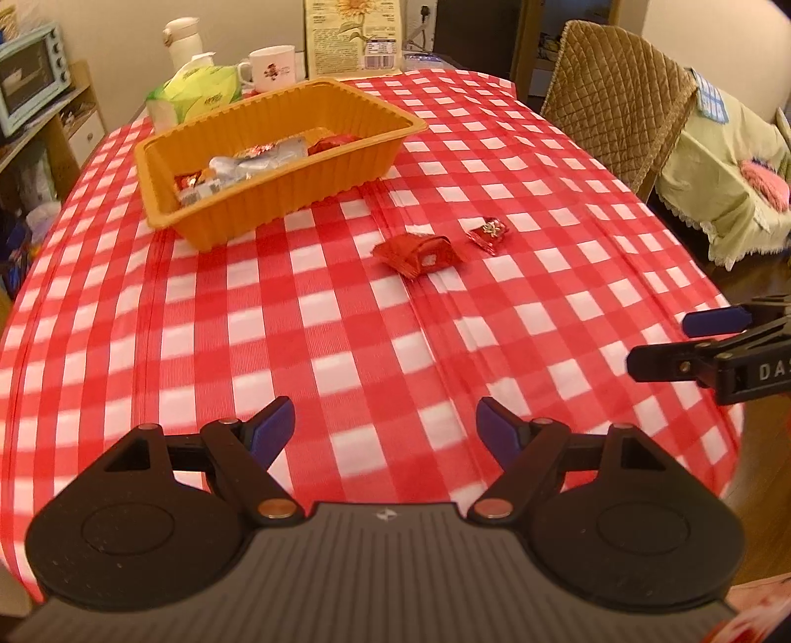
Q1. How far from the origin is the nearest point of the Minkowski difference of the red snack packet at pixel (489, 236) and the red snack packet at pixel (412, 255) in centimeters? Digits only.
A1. 3.3

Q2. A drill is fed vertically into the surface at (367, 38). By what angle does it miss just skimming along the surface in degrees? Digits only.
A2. 21

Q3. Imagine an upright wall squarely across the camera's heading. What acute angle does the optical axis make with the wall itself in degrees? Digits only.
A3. 36

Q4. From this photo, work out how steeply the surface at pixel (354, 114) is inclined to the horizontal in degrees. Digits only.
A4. 76

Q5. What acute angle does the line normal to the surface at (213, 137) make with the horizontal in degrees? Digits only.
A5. 15

